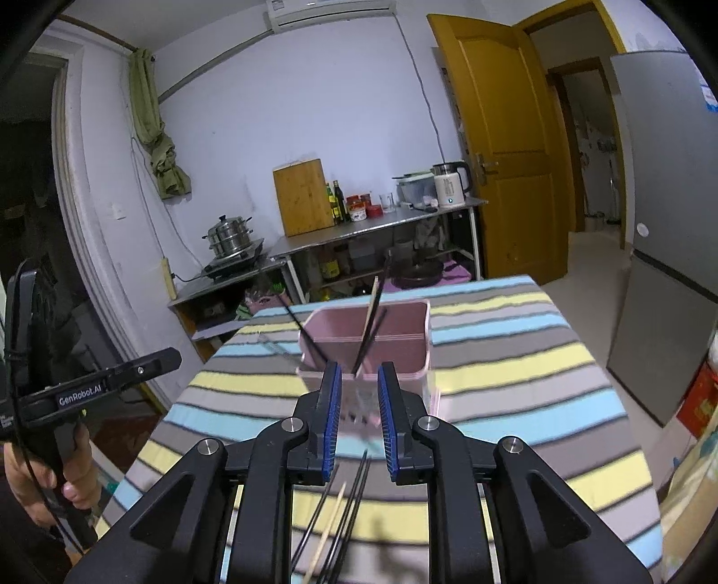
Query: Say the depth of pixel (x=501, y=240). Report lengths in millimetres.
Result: 1536 mm
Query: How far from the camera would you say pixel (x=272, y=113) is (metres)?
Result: 1.391 m
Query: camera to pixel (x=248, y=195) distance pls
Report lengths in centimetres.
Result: 158.4 cm
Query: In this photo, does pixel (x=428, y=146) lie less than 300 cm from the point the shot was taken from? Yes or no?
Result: yes
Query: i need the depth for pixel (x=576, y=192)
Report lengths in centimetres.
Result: 220.7 cm
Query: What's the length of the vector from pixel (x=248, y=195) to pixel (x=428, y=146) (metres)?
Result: 1.217 m
